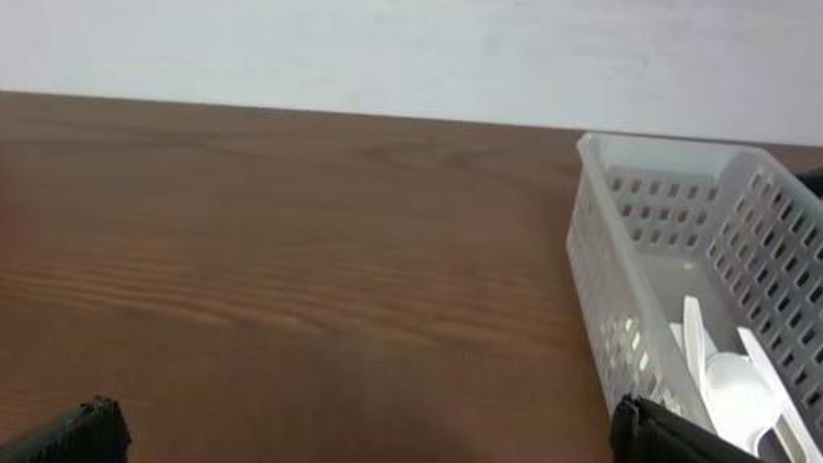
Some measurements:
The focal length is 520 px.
**Question:** what's the forward distance to the white basket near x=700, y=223 from the fingertips along the approach axis
I need it in m.
**Answer:** 0.281 meters forward.

**Question:** Which way to the white basket from the tool tip, left or right?
**Answer:** Right.

